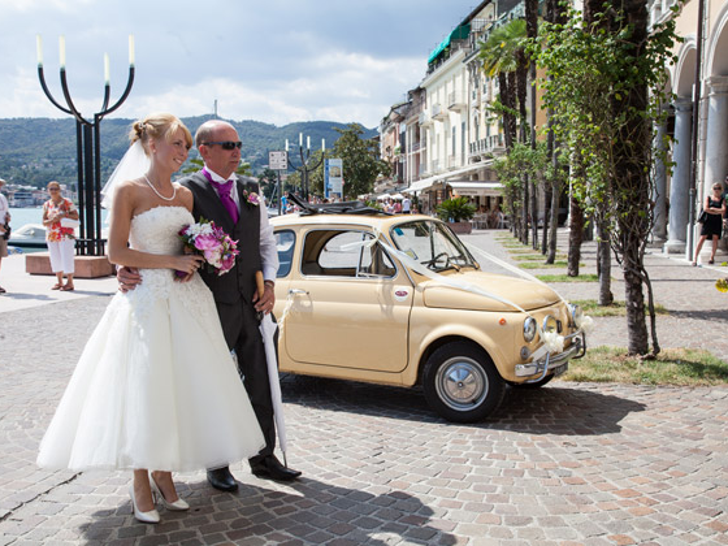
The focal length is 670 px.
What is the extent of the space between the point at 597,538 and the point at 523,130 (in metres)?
24.0

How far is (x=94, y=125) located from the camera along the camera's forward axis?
16.0 metres

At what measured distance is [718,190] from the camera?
49.8ft

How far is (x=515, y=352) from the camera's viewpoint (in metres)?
5.02

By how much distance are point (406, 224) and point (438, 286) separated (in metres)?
0.81

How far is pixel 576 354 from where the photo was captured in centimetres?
579

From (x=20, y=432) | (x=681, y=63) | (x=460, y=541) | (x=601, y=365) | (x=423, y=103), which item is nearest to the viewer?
(x=460, y=541)

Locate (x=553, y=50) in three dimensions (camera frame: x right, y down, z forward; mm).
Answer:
(2087, -2460, 7337)

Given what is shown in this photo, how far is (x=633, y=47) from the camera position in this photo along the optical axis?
7120 millimetres

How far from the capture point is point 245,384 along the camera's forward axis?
4170 mm

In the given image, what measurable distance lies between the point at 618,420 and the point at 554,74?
13.0 ft

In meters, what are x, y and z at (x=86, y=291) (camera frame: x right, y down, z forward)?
(-5.58, 0.38, 13.49)

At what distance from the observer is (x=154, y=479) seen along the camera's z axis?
3789mm

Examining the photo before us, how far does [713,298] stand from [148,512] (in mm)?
10713

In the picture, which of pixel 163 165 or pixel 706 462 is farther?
pixel 706 462

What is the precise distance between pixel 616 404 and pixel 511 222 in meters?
28.3

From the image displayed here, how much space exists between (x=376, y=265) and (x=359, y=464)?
184cm

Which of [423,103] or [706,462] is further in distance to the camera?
[423,103]

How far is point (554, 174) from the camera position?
57.3 ft

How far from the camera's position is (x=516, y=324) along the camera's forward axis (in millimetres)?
5036

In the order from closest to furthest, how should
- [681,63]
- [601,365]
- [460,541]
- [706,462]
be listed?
[460,541] → [706,462] → [601,365] → [681,63]

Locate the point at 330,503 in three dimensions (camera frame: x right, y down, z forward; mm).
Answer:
(-193, 1349, 3903)

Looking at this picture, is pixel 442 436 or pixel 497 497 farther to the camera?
pixel 442 436
